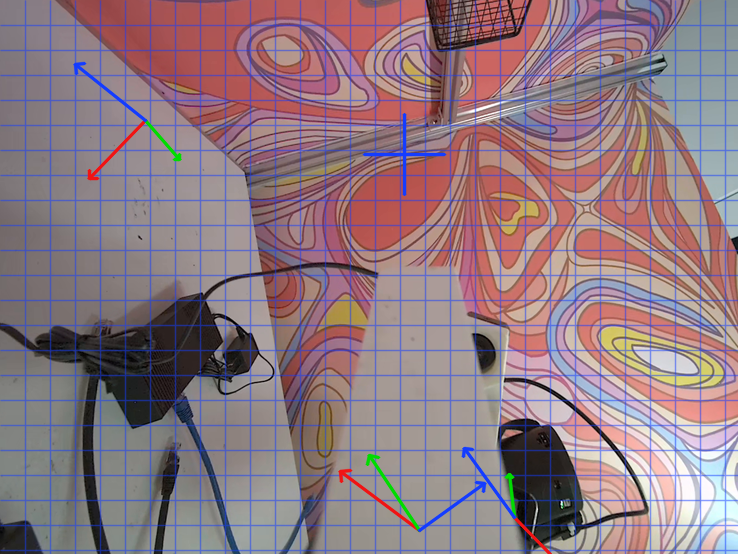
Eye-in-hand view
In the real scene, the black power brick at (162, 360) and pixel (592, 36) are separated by 0.862 m, point to point.
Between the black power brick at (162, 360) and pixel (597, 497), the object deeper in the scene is pixel (597, 497).
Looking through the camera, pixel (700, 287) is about 0.656 m away.
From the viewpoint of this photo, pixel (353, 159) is 0.830 m away.
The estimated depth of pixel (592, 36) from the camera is 0.657 m.
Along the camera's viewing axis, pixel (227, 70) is 0.580 m out.
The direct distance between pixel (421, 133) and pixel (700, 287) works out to 0.641 m.
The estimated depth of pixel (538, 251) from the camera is 0.723 m.
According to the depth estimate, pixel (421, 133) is 0.791 m from the camera.
